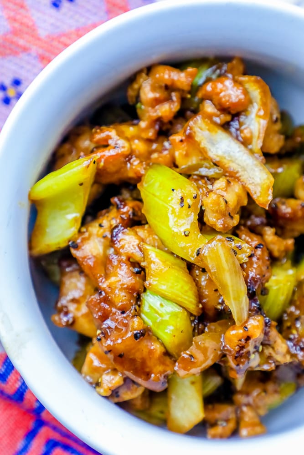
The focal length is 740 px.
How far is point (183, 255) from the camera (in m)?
0.24
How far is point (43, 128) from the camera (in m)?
0.25
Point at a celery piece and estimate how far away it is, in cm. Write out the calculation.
Position in the image: (60, 204)
Endpoints: (38, 255), (86, 156)
Span in the image = sqrt((86 - 38)^2 + (255 - 156)^2) = 110 px
True span: about 3.7 cm
Depth = focal length * true span / span in the image = 740 * 3.7 / 110 = 24.9 cm
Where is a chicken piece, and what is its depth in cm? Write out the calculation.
Position in the image: (115, 152)
Endpoints: (58, 149), (172, 154)
Span in the image = sqrt((172 - 58)^2 + (154 - 149)^2) = 114 px
True span: about 3.9 cm
Depth = focal length * true span / span in the image = 740 * 3.9 / 114 = 25.3 cm
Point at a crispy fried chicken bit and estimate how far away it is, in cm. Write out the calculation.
Position in the image: (127, 326)
Endpoints: (108, 256), (149, 388)
Span in the image = sqrt((149 - 108)^2 + (388 - 256)^2) = 138 px
True span: about 4.5 cm
Depth = focal length * true span / span in the image = 740 * 4.5 / 138 = 24.1 cm
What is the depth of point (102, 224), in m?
0.25
